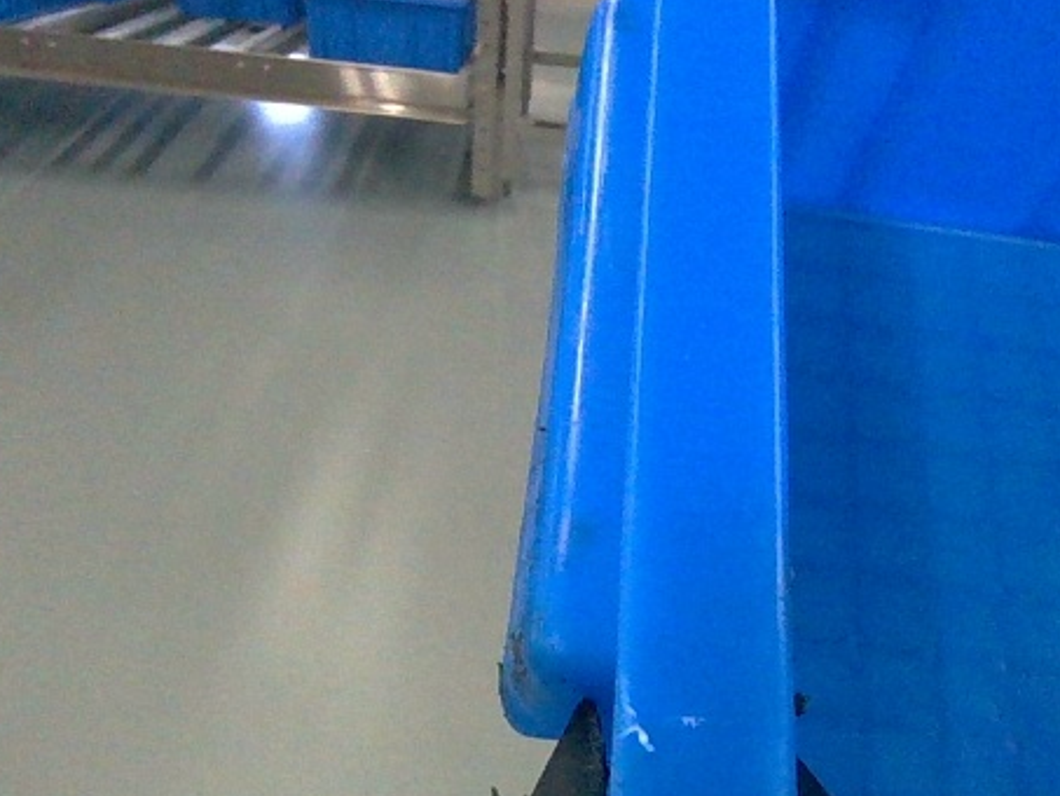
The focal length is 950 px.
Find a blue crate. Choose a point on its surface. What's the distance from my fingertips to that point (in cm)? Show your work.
Where the fingertips would meet: at (666, 734), depth ≈ 10.0 cm
Blue crate: at (405, 12), depth ≈ 183.3 cm
Forward = object depth - fingertip depth = 183.3 - 10.0 = 173.3 cm
Right of the fingertips ≈ -35.5 cm
Down from the fingertips ≈ -101.5 cm
Total distance = sqrt(forward^2 + right^2 + down^2) = sqrt(173.3^2 + (-35.5)^2 + (-101.5)^2) = 203.9 cm
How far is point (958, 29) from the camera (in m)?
0.236
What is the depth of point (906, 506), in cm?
26.7
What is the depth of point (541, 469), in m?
0.097
